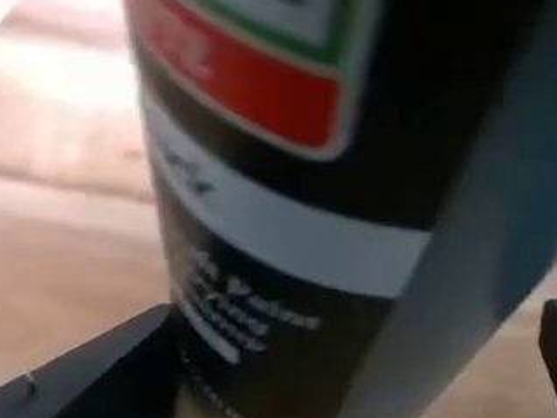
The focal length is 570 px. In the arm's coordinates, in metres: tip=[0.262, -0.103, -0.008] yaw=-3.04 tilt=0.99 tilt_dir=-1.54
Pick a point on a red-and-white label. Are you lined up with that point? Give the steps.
Red-and-white label: at (256, 86)
Going straight down, the gripper lands at: (360, 353)
Error right in the picture ≈ -0.023 m
Error up in the picture ≈ -0.015 m, ignoring height (the point only appears above the landing spot because of the viewpoint)
Picture right, in the arm's axes = (cos(yaw), sin(yaw)) = (cos(-3.04), sin(-3.04)) = (-0.995, -0.101)
Picture up, in the arm's axes = (-sin(yaw), cos(yaw)) = (0.101, -0.995)
Move = error right × picture right + error up × picture up = -0.023 × (-0.995, -0.101) + (-0.015) × (0.101, -0.995) = (0.021, 0.017) m
Goal = tip + move = (0.262, -0.103) + (0.021, 0.017) = (0.283, -0.086) m
Length of the move = √(0.021² + 0.017²) = 0.027 m
Lined up (within 0.02 m)? 0.027 ≥ 0.02, so no
